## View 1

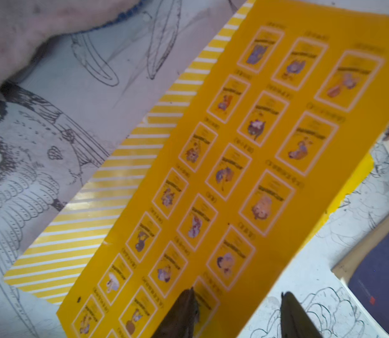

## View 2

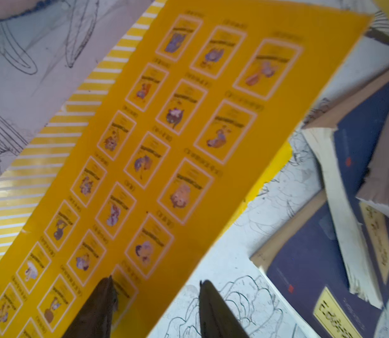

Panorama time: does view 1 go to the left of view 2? yes
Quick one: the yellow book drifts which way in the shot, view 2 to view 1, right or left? right
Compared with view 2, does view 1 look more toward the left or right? left
